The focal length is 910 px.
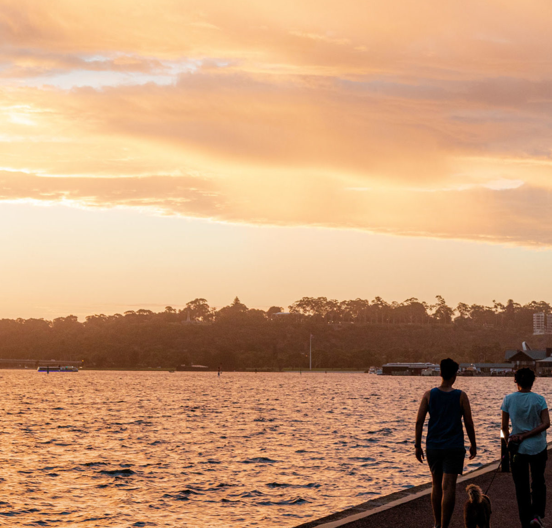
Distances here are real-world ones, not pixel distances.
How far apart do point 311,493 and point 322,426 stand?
111 ft

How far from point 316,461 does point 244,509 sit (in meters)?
12.7

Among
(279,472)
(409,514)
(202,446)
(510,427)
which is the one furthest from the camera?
(202,446)

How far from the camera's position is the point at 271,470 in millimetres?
32908

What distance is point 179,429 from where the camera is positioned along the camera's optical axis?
59.1 metres

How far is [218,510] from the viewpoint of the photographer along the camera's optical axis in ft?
76.3

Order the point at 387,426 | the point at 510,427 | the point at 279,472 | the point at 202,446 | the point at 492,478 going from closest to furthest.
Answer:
1. the point at 510,427
2. the point at 492,478
3. the point at 279,472
4. the point at 202,446
5. the point at 387,426

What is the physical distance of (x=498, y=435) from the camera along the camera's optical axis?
48732 mm

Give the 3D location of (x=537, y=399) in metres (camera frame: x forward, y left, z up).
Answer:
(12.89, -3.73, -1.93)

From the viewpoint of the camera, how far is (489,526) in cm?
1280

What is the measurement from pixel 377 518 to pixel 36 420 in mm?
62300

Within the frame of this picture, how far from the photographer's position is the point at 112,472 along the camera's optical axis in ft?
109

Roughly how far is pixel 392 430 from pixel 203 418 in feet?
73.1

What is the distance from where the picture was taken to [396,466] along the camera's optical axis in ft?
107

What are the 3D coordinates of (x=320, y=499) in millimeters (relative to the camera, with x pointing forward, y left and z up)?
(24777, -1216, -6477)

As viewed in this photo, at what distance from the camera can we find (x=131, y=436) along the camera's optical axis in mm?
53803

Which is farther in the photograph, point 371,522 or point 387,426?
point 387,426

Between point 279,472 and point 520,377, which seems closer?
point 520,377

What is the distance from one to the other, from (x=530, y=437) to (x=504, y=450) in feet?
30.4

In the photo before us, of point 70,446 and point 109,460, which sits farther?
point 70,446

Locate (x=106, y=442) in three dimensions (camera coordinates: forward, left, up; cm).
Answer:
(4912, 923, -972)

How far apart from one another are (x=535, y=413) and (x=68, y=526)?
42.9 ft

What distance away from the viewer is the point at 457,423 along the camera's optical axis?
12.4 meters
